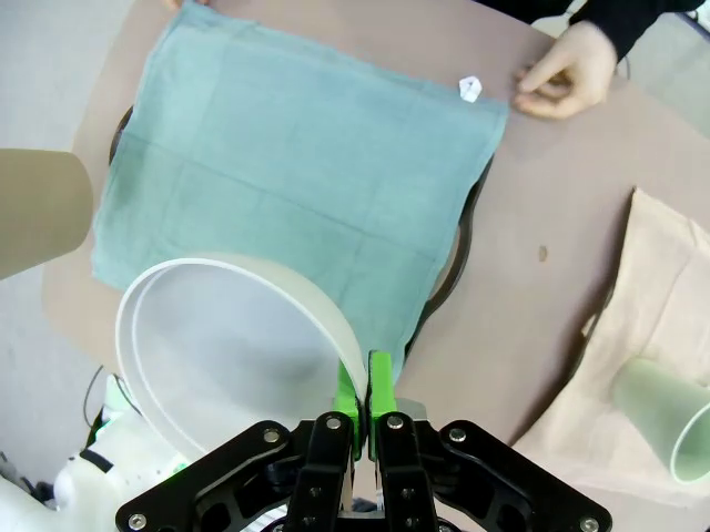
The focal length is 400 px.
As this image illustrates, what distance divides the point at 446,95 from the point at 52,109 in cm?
188.2

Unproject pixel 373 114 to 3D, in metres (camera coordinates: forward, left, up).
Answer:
(0.392, -0.014, 0.164)

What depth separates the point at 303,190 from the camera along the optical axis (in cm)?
40.8

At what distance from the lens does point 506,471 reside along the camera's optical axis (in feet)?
0.286

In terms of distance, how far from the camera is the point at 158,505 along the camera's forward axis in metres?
0.075

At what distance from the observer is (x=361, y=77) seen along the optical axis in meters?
0.381

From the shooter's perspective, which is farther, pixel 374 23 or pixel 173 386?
pixel 374 23

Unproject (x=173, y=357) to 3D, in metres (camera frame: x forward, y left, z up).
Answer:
(0.167, 0.085, -0.038)

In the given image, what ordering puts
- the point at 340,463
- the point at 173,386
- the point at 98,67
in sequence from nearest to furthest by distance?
the point at 340,463 < the point at 173,386 < the point at 98,67

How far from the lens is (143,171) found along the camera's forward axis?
1.387 feet

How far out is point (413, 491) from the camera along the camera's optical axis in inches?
3.30

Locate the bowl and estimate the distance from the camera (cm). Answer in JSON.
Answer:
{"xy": [223, 355], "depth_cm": 17.2}

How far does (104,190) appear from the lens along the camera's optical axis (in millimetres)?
414

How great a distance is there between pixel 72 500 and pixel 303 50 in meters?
0.620

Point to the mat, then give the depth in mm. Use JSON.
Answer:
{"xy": [298, 176], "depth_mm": 407}

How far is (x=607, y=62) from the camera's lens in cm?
29.3

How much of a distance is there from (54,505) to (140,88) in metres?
0.551

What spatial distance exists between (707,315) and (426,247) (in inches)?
15.02
